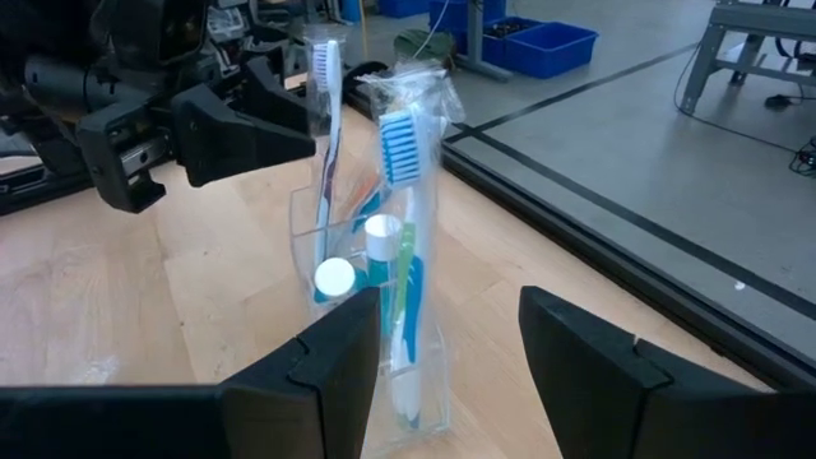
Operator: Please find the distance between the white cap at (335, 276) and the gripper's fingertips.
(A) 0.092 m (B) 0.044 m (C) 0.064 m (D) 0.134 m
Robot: (D) 0.134 m
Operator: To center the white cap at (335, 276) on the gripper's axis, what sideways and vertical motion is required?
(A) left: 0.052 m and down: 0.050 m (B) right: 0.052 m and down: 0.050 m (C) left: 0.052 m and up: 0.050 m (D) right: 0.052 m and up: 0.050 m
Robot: (A) left: 0.052 m and down: 0.050 m
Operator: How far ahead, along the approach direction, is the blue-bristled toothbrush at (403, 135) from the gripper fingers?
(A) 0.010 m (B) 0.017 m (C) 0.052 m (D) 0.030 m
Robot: (C) 0.052 m
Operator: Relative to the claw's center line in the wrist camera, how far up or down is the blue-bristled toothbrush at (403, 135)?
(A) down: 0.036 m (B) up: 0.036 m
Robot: (B) up: 0.036 m
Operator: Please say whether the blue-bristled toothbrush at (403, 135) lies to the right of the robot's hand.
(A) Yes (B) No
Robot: (B) No
